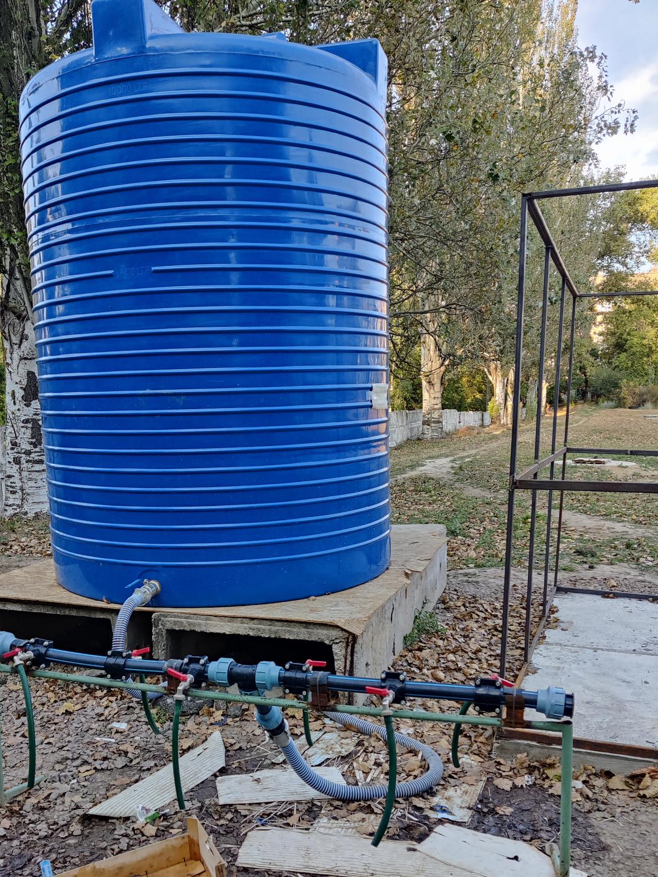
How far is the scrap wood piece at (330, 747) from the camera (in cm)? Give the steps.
Endpoints: (301, 753), (356, 738)
Physical size ≈ 26.1 cm
Size in pixels = √((356 − 301)² + (753 − 738)²) = 57 px
Focal length ≈ 750 px
Depth = focal length × physical size / size in pixels = 750 × 26.1 / 57 = 343.4 cm
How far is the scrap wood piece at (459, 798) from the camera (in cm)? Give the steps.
Endpoints: (429, 815), (483, 780)
Physical size ≈ 25.5 cm
Size in pixels = √((483 − 429)² + (815 − 780)²) = 64 px
Depth = focal length × physical size / size in pixels = 750 × 25.5 / 64 = 298.8 cm
